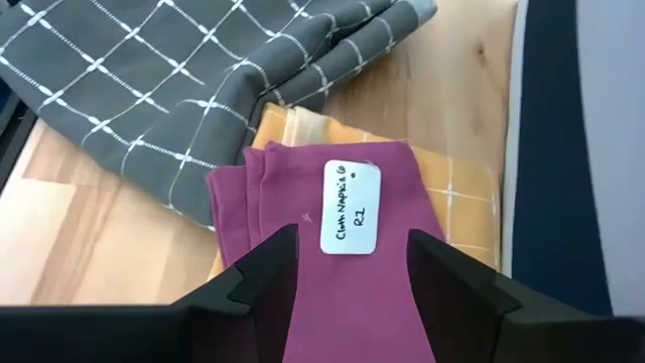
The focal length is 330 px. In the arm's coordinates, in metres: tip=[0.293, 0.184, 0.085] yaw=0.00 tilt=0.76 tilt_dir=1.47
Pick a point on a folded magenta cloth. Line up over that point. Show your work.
Folded magenta cloth: at (352, 292)
Going straight down, the gripper lands at: (329, 270)
Error right in the image ≈ 0.013 m
Error up in the image ≈ -0.011 m
Image right, in the arm's axes = (cos(yaw), sin(yaw)) = (cos(0.00), sin(0.00)) = (1.000, 0.000)
Image up, in the arm's axes = (-sin(yaw), cos(yaw)) = (0.000, 1.000)
Move = error right * image right + error up * image up = 0.013 * (1.000, 0.000) + (-0.011) * (0.000, 1.000) = (0.013, -0.011) m
Goal = tip + move = (0.293, 0.184) + (0.013, -0.011) = (0.306, 0.173) m
Length of the move = sqrt(0.013^2 + (-0.011)^2) = 0.017 m
Already lined up (within 0.02 m)? 0.017 < 0.02, so yes
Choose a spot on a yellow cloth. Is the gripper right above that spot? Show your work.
Yellow cloth: at (459, 192)
Going straight down, the gripper lands at: (329, 270)
Error right in the image ≈ 0.094 m
Error up in the image ≈ 0.058 m
Image right, in the arm's axes = (cos(yaw), sin(yaw)) = (cos(0.00), sin(0.00)) = (1.000, 0.000)
Image up, in the arm's axes = (-sin(yaw), cos(yaw)) = (0.000, 1.000)
Move = error right * image right + error up * image up = 0.094 * (1.000, 0.000) + 0.058 * (0.000, 1.000) = (0.094, 0.058) m
Goal = tip + move = (0.293, 0.184) + (0.094, 0.058) = (0.387, 0.242) m
Length of the move = sqrt(0.094^2 + 0.058^2) = 0.110 m
Lined up (within 0.02 m)? 0.110 >= 0.02, so no
